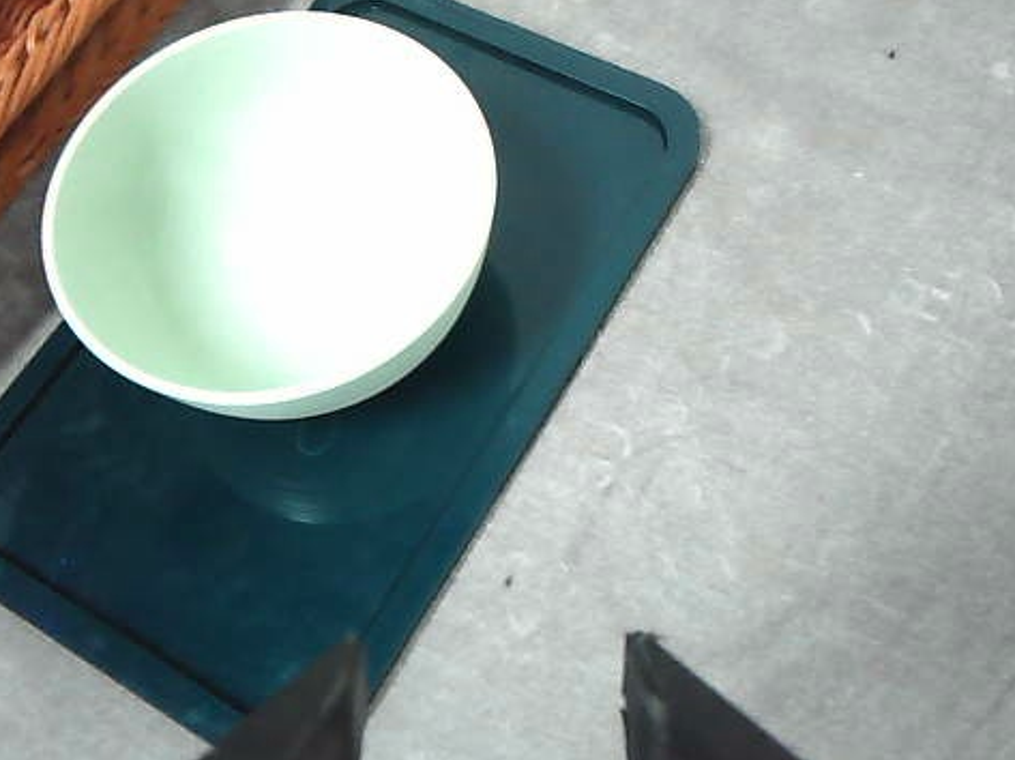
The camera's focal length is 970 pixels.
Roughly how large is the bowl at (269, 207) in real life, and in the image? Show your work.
Real span ≈ 13.1 cm
Opposite edges: (70, 143), (475, 278)
Span in the image = √((475 - 70)² + (278 - 143)²) = 427 px
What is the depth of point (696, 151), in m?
0.343
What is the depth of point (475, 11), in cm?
37.3
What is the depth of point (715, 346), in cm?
32.3
